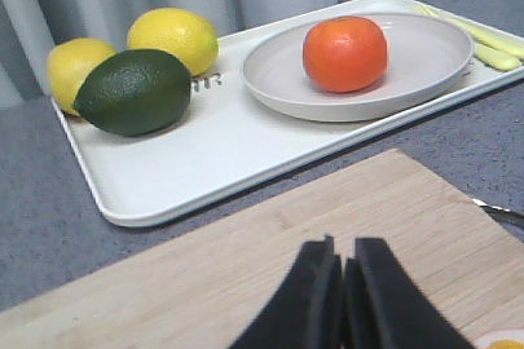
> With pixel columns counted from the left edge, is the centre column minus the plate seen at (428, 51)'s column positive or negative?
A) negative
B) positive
A
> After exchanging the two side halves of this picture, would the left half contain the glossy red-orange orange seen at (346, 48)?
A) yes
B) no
A
